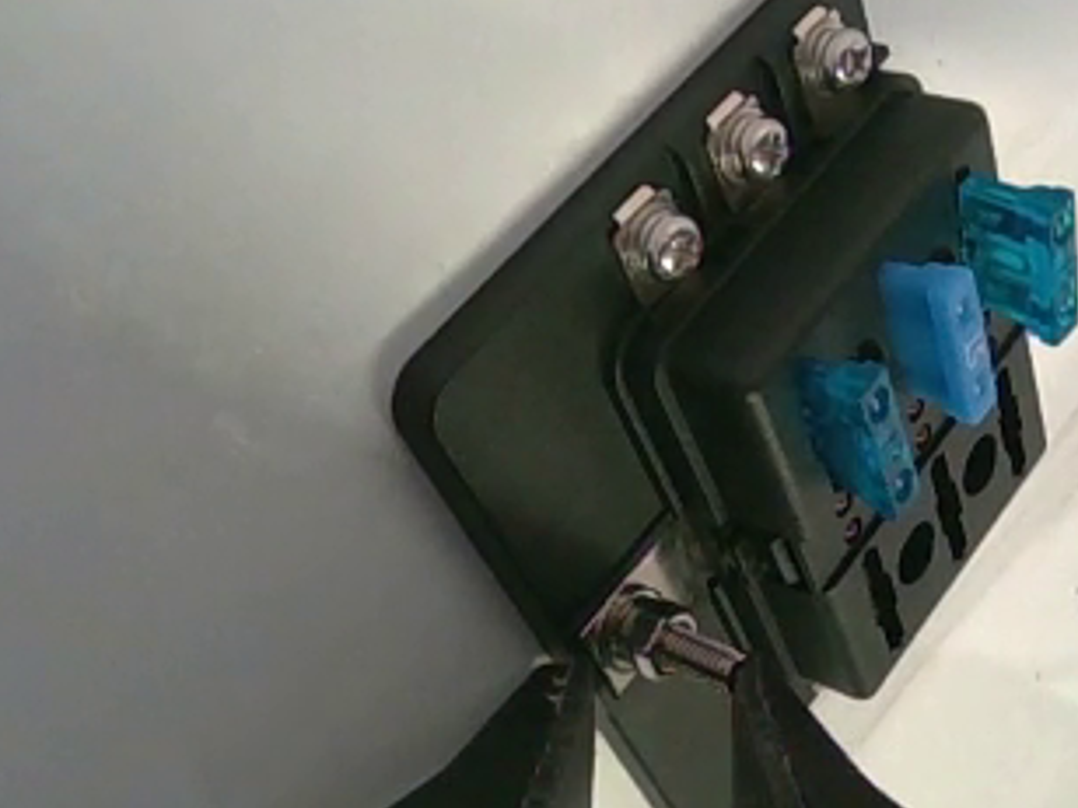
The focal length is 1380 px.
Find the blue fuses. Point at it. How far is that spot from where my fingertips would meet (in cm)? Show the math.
Where the fingertips would meet: pixel (604, 678), depth: about 15.0 cm
Blue fuses: pixel (936, 334), depth: about 14.2 cm
Ahead = object depth - fingertip depth = 14.2 - 15.0 = -0.8 cm
Right of the fingertips: about 3.5 cm
Down from the fingertips: about -3.7 cm
Distance = sqrt(ahead^2 + right^2 + down^2) = sqrt((-0.8)^2 + 3.5^2 + (-3.7)^2) = 5.2 cm
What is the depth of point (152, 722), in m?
0.115
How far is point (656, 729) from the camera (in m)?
0.160
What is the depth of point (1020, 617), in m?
0.249
